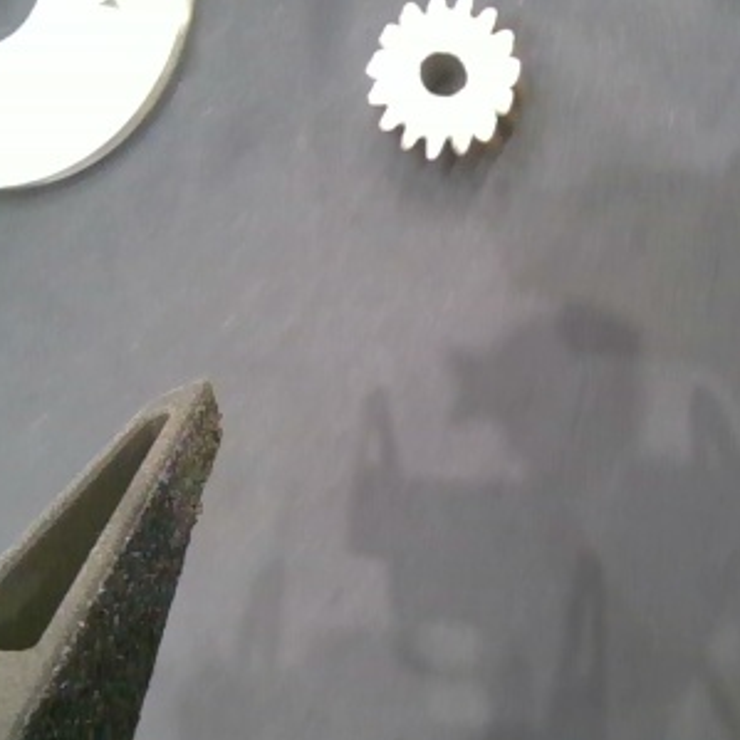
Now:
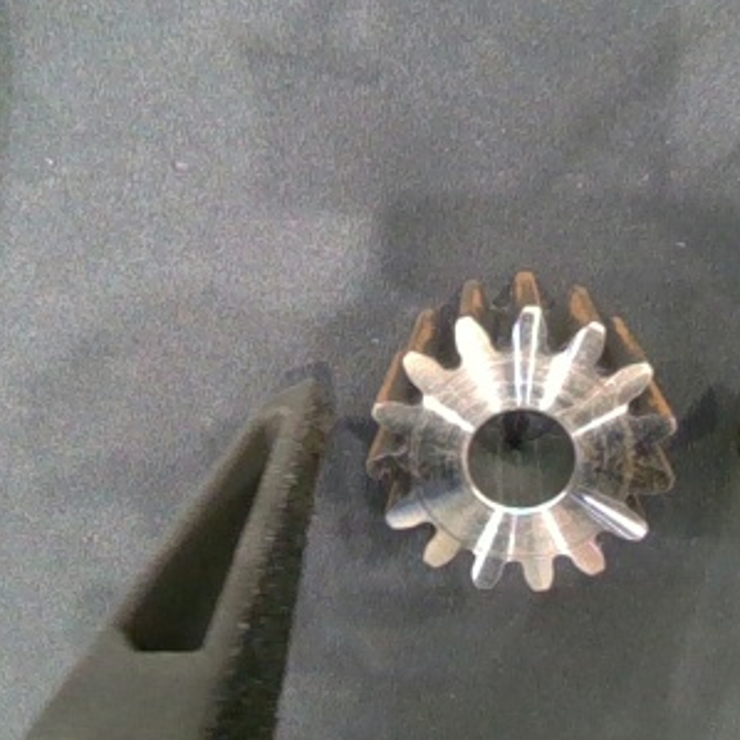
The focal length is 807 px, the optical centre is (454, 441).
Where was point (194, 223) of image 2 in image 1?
[286, 41]
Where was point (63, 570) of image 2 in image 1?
[222, 257]
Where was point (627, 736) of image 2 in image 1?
[560, 316]
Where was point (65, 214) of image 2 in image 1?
[225, 49]
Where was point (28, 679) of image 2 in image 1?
[201, 339]
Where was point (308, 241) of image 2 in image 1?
[341, 38]
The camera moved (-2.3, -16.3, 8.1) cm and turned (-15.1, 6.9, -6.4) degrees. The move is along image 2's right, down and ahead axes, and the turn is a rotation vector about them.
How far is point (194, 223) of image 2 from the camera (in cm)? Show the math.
In image 1: (286, 41)
Lens distortion: small
Corrected for the turn = (286, 41) rotated by (15.1, -6.9, 6.4) degrees = (207, -322)
Parallax in y = -322 − 223 = -545 px
Pixels from centre = -322 − 441 = -763 px
Depth = (focal length × move down − pixels from centre × move ahead) / parallax = (807 × (-16.3) − (-763) × 8.1) / (-545) = (-13154.1 − (-6180.3)) / (-545) = -6973.8 / (-545) = 12.8 cm
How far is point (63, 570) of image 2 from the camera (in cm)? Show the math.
In image 1: (222, 257)
Lens distortion: small
Corrected for the turn = (222, 257) rotated by (15.1, -6.9, 6.4) degrees = (118, -38)
Parallax in y = -38 − 570 = -608 px
Pixels from centre = -38 − 441 = -479 px
Depth = (focal length × move down − pixels from centre × move ahead) / parallax = (807 × (-16.3) − (-479) × 8.1) / (-608) = (-13154.1 − (-3879.9)) / (-608) = -9274.2 / (-608) = 15.3 cm
